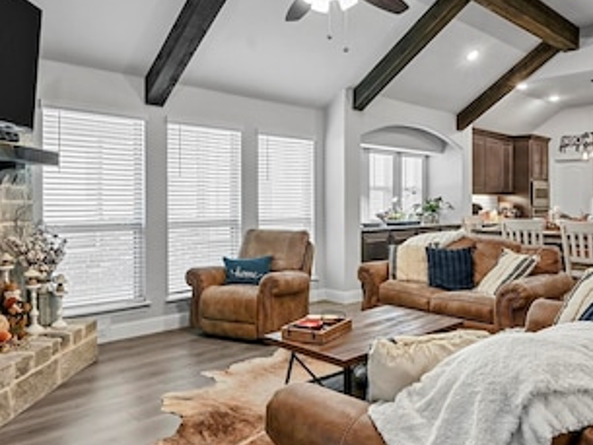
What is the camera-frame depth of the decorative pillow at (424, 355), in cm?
178.6
